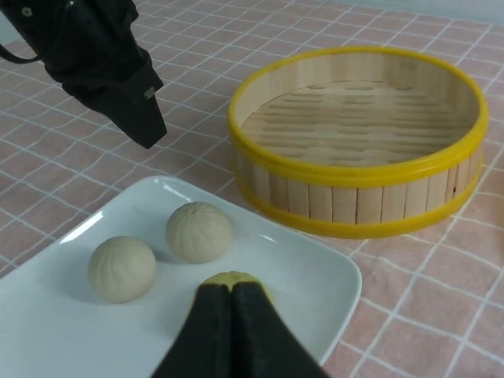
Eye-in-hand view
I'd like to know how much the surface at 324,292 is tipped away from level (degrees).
25°
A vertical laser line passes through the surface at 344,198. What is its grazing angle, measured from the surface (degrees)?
1°
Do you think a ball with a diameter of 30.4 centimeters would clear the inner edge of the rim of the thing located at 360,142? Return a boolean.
false
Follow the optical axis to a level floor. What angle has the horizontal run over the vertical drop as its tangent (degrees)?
52°
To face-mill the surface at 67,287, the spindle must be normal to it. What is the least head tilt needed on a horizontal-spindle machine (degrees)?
83°
